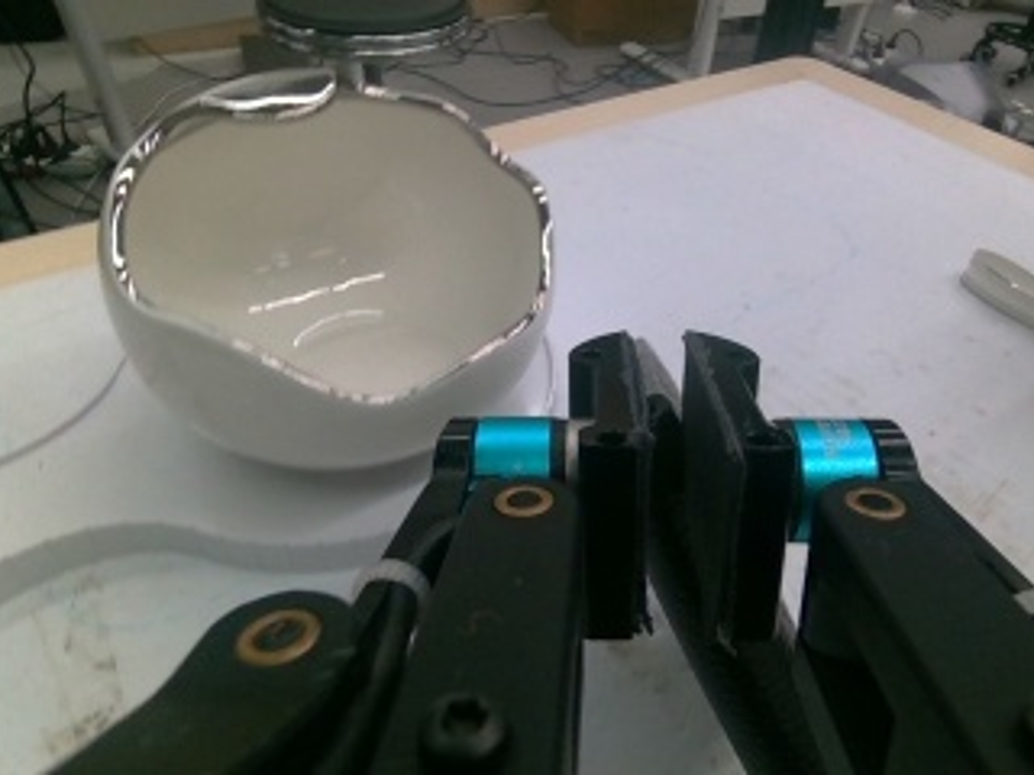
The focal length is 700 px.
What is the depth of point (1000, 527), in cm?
26.8
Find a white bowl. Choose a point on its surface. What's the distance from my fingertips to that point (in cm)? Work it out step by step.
Where the fingertips would meet: pixel (654, 434), depth ≈ 11.4 cm
White bowl: pixel (324, 227), depth ≈ 27.1 cm
Forward = object depth - fingertip depth = 27.1 - 11.4 = 15.7 cm
Right of the fingertips ≈ -11.4 cm
Down from the fingertips ≈ -7.0 cm
Distance = sqrt(forward^2 + right^2 + down^2) = sqrt(15.7^2 + (-11.4)^2 + (-7.0)^2) = 20.6 cm
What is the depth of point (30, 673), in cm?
19.7
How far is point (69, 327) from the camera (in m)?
0.298
